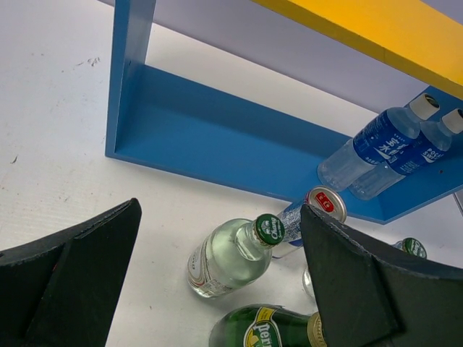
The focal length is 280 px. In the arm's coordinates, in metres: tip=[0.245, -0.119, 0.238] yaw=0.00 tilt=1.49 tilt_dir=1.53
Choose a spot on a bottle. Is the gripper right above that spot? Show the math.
Bottle: pixel (394, 128)
Spot straight below the gripper: (144, 293)
Gap right in the picture: about 0.273 m
Gap up in the picture: about 0.206 m
Picture right, in the arm's axes = (cos(yaw), sin(yaw)) = (cos(0.00), sin(0.00)) = (1.000, 0.000)
Picture up, in the arm's axes = (-sin(yaw), cos(yaw)) = (0.000, 1.000)
Move = gap right * picture right + gap up * picture up = 0.273 * (1.000, 0.000) + 0.206 * (0.000, 1.000) = (0.273, 0.206) m
Goal = tip + move = (0.245, -0.119) + (0.273, 0.206) = (0.518, 0.087) m
Distance to move = sqrt(0.273^2 + 0.206^2) = 0.342 m
Lined up (within 0.02 m)? 0.342 >= 0.02, so no
